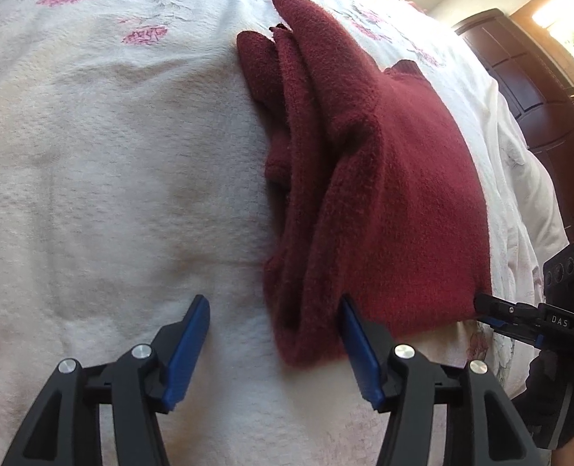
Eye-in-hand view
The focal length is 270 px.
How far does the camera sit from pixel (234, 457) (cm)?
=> roughly 8.8 centimetres
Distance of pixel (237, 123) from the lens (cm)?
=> roughly 16.0 centimetres
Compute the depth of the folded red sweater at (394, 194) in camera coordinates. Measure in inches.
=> roughly 5.3 inches
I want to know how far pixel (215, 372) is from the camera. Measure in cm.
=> roughly 10.6 centimetres
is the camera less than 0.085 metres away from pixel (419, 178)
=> no
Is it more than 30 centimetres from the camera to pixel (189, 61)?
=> no
